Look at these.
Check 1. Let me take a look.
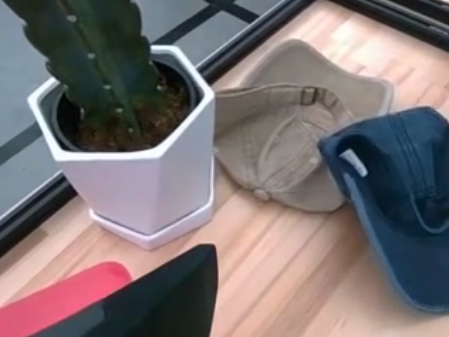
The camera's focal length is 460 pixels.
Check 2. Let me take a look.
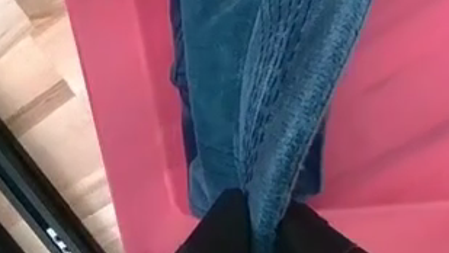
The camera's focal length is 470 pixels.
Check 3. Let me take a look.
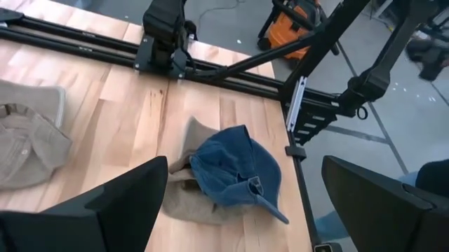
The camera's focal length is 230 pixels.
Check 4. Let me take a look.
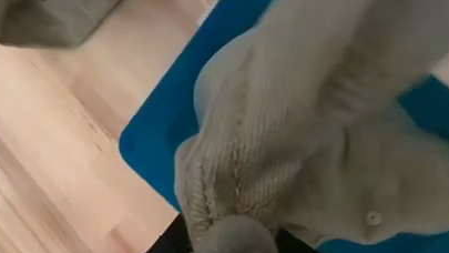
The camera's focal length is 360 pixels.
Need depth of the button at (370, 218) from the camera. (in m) 0.248
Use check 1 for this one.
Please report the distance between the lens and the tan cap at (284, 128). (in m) 0.524
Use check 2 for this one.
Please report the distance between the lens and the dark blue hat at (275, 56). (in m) 0.091
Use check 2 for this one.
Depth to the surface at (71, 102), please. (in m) 0.295
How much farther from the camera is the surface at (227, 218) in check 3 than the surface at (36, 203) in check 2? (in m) 0.132
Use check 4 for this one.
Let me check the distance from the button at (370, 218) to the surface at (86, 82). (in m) 0.290
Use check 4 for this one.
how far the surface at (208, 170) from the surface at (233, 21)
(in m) 0.222
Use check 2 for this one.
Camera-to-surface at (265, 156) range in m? 0.084
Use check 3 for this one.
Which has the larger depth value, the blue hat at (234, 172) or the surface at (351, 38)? surface at (351, 38)
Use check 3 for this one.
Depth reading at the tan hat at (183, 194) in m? 0.413
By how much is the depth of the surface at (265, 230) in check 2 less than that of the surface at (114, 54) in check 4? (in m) 0.270
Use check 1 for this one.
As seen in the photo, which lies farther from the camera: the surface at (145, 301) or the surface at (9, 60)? surface at (9, 60)
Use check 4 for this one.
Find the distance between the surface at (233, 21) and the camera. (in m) 0.286
